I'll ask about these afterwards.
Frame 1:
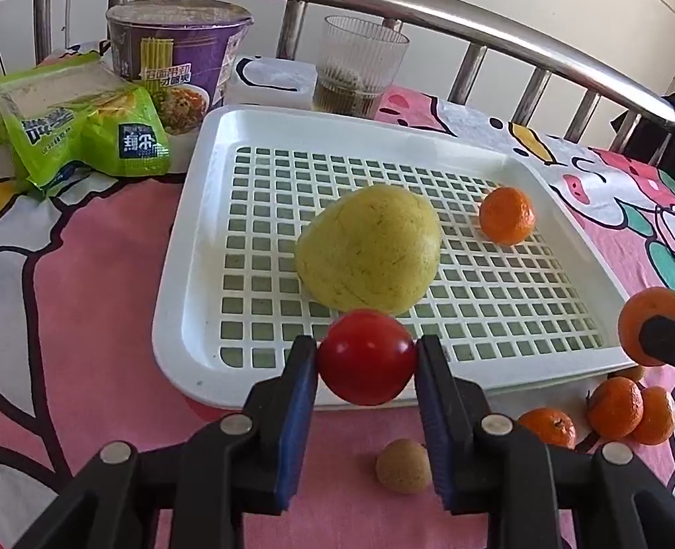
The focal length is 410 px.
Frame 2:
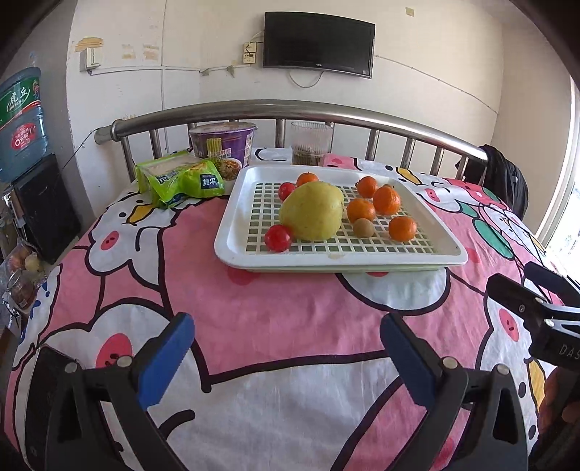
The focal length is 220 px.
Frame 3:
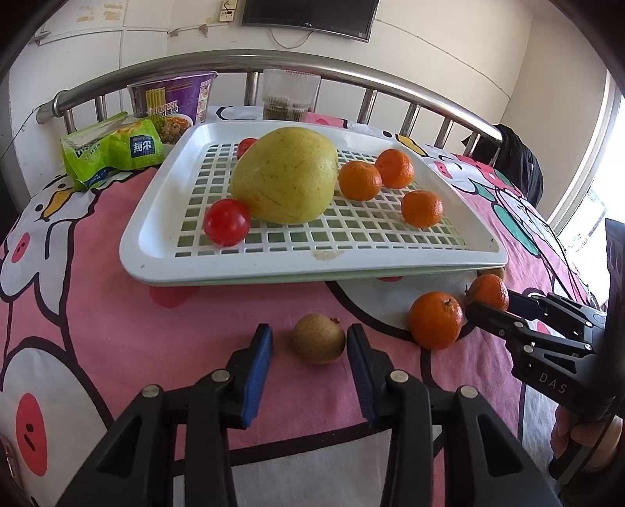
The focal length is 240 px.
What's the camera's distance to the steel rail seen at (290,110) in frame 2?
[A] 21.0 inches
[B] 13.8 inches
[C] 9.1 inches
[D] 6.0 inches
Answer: [A] 21.0 inches
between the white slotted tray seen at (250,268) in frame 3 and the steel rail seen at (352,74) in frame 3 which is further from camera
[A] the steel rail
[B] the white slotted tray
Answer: [A] the steel rail
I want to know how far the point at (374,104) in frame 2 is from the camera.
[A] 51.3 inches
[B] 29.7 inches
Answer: [A] 51.3 inches
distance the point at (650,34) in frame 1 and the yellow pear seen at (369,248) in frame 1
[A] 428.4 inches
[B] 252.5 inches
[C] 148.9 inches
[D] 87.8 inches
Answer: [D] 87.8 inches
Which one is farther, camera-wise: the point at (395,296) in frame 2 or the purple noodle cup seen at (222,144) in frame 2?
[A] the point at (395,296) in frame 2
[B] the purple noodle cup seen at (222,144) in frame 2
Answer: [B] the purple noodle cup seen at (222,144) in frame 2
